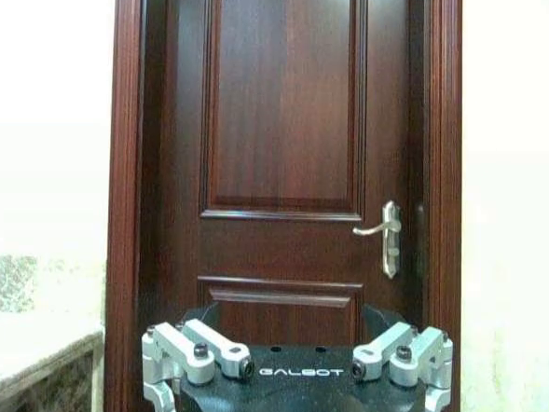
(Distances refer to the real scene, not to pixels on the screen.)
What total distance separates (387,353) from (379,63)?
2.627 ft

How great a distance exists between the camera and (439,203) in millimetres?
684

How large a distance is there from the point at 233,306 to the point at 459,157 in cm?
63.1

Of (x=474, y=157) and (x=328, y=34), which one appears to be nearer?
(x=474, y=157)

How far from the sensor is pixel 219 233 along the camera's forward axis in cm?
85.0

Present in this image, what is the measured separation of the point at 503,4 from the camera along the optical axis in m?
0.701

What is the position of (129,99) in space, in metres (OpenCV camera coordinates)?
(-0.372, -0.205, 0.776)

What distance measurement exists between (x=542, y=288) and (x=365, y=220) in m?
0.402

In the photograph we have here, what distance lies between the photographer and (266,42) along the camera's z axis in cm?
85.9

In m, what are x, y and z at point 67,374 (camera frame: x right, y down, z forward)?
(-0.457, 0.279, 0.660)

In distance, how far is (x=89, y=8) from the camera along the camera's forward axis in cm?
83.2

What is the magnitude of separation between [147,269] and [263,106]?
1.510 feet

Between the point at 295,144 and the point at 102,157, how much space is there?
20.52 inches

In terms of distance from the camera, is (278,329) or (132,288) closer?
(132,288)

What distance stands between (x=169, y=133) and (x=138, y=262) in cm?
28.8

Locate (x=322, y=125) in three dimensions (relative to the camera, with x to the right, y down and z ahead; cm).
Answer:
(13.4, -16.6, 83.2)

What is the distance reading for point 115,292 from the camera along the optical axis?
752mm

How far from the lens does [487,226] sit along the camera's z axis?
2.254ft

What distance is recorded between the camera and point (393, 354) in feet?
0.444

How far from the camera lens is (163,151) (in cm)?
87.3

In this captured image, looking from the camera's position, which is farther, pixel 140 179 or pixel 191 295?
pixel 191 295
